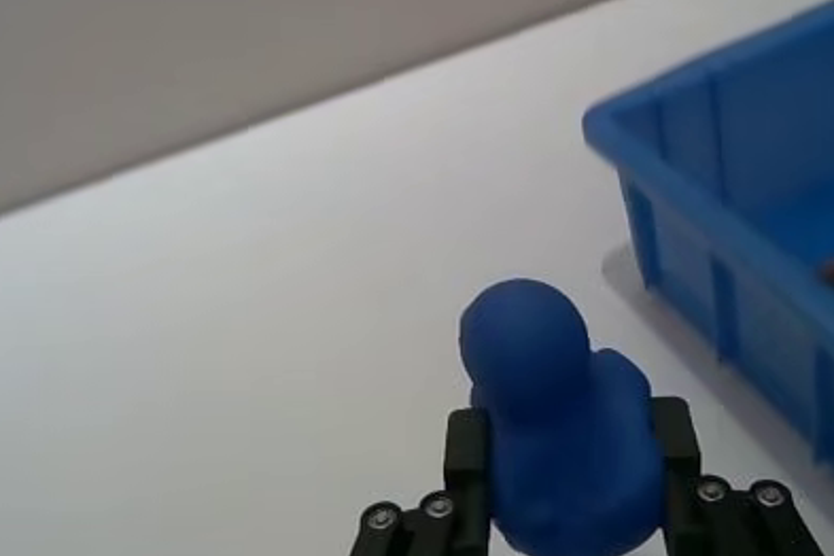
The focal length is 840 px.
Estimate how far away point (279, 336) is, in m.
0.315
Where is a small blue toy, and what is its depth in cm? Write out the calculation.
Location: (578, 476)
Opposite edges: (490, 434), (651, 404)
Size in the image = sqrt((651 - 490)**2 + (434 - 404)**2) = 164 px
True size ~ 3.2 cm
Distance from the camera = focal length * true size / size in the image = 840 * 3.2 / 164 = 16.4 cm
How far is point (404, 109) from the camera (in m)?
0.450
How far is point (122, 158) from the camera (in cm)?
45.9
